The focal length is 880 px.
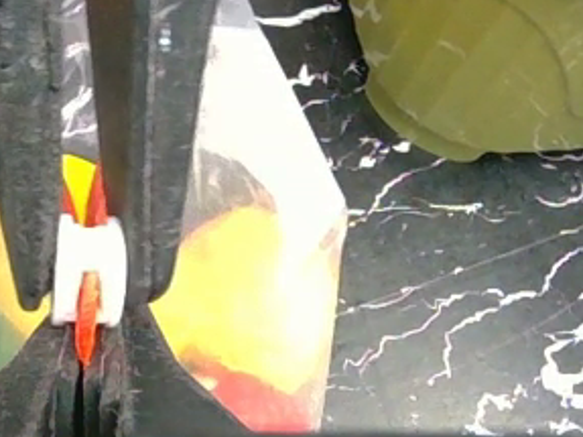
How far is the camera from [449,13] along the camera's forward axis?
0.375 m

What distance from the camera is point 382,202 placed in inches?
17.71

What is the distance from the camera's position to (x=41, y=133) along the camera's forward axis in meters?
0.108

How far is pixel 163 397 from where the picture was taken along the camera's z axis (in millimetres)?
96

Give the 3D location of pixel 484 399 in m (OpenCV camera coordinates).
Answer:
(0.085, 0.082, 0.419)

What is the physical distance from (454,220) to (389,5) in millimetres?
112

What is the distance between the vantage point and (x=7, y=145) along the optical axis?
0.354 ft

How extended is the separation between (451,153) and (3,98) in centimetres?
37.8

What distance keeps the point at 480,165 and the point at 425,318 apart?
0.092 meters

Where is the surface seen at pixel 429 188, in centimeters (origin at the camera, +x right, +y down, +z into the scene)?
(6.7, -1.5, 46.0)

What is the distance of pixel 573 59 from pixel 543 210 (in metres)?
0.118

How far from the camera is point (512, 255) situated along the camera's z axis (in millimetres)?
454

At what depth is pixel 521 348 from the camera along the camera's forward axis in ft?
1.424

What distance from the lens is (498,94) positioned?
39.8cm

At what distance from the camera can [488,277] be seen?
446mm

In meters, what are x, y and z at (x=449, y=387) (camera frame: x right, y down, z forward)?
(0.070, 0.076, 0.417)
